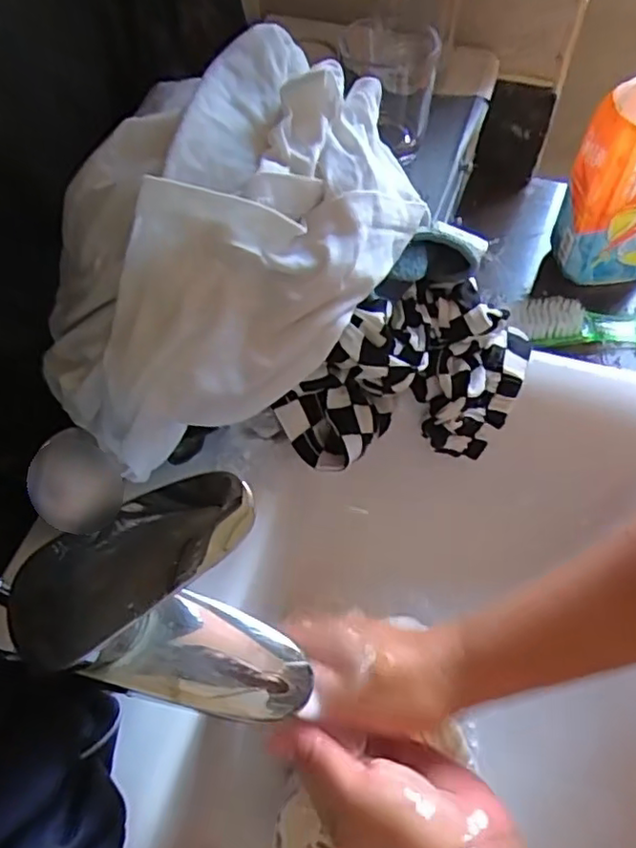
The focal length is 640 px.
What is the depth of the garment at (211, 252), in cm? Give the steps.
Edges: (379, 83), (60, 405)
Physical span ≈ 24.9 cm
Span in the image = √((379 − 60)² + (405 − 83)²) = 453 px
Depth = focal length × physical span ÷ span in the image = 640 × 24.9 ÷ 453 = 35.2 cm
